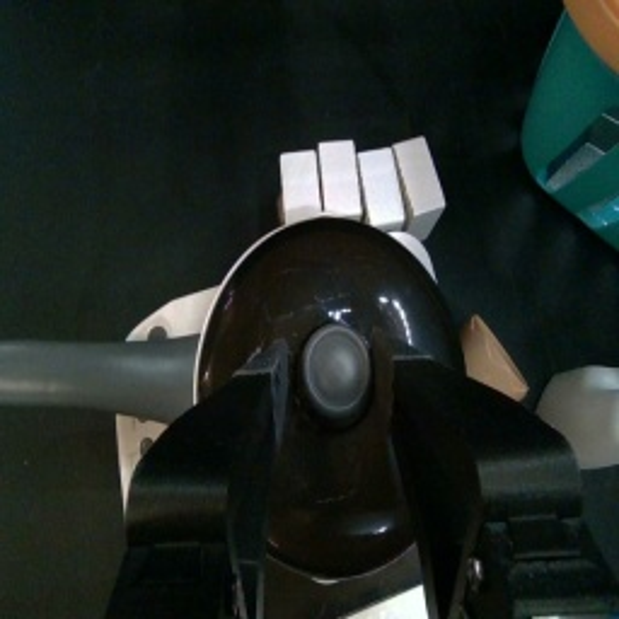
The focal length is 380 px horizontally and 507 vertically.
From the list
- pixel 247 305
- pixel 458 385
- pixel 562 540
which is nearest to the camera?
pixel 562 540

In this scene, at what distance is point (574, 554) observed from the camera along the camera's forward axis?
0.066m

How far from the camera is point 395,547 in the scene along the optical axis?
13.4cm

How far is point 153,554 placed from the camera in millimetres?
70

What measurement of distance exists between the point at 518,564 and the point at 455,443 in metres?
0.020

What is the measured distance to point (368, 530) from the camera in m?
0.134

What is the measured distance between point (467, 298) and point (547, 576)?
196 millimetres

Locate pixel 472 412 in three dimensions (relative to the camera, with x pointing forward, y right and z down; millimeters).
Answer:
(86, 37, 17)

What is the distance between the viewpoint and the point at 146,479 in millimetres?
72

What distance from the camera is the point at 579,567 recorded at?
0.065 metres

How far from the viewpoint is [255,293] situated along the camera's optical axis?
0.477 ft

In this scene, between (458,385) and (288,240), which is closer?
(458,385)

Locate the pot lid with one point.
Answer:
(327, 339)

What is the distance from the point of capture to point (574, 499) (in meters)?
0.070

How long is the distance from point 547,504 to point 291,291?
3.81 inches

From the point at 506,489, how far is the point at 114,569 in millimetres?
213

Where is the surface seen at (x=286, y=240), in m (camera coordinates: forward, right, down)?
(0.150, -0.009, -0.021)

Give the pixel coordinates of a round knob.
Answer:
(337, 371)

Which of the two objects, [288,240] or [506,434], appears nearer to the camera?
[506,434]
